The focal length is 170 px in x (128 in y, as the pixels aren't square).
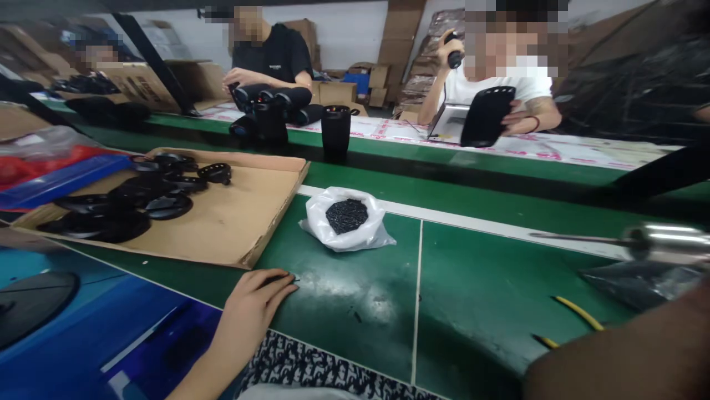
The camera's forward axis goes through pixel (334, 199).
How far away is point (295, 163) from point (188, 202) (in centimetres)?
26.9

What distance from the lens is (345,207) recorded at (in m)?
0.32

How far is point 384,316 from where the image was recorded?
243mm

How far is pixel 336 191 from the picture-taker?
0.32m

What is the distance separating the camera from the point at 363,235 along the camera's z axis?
257 millimetres

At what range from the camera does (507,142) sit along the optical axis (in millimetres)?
672

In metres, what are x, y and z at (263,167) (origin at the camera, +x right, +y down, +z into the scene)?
(-0.182, -0.109, 0.446)

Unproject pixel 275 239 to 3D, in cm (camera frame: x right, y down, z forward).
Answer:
(-11.3, 10.3, 33.5)

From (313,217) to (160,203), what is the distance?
0.36 m

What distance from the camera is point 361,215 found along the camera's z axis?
0.31 metres

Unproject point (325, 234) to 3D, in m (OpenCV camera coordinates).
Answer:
(-0.012, 0.068, 0.251)

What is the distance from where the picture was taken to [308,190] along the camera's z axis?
440 millimetres

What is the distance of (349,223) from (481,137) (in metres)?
0.48

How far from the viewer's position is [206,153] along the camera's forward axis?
47.9cm

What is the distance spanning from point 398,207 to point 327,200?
17.8cm

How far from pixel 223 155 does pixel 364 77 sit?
3.36 m

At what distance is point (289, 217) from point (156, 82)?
1.10m

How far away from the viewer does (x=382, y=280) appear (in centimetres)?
28.0
